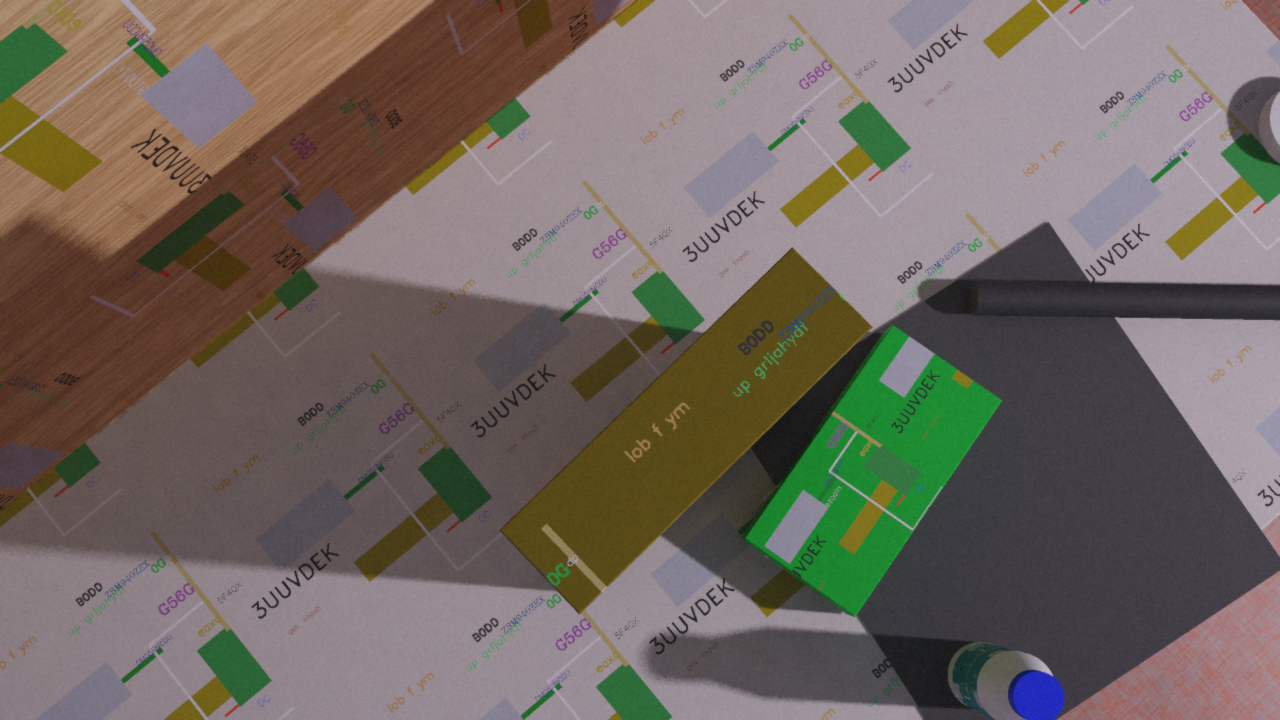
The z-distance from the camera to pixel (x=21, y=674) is 97.7 centimeters.
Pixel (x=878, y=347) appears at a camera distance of 96.4 centimeters.
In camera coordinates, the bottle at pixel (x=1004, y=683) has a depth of 85.3 centimeters.
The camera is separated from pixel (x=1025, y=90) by 103.1 centimeters.
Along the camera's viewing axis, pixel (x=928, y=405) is 95.8 centimeters out.
